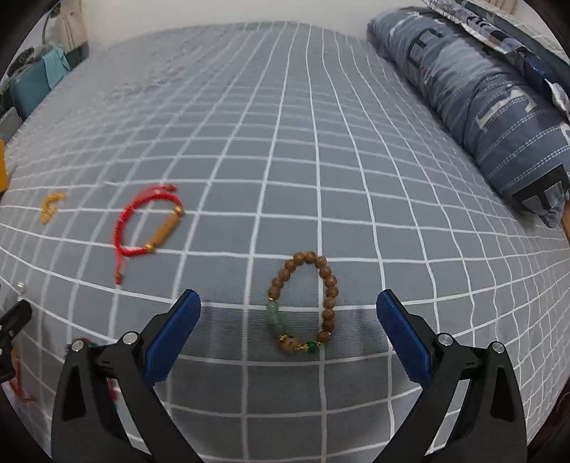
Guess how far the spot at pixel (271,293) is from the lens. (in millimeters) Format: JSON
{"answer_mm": 141}
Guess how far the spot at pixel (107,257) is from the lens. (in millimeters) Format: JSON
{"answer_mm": 131}
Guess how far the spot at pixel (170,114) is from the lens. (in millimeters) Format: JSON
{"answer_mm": 257}
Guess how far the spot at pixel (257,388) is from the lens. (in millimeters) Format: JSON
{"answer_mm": 108}
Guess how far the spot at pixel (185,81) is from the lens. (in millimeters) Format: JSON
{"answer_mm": 337}
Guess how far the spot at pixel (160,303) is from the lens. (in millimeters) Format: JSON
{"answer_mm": 124}
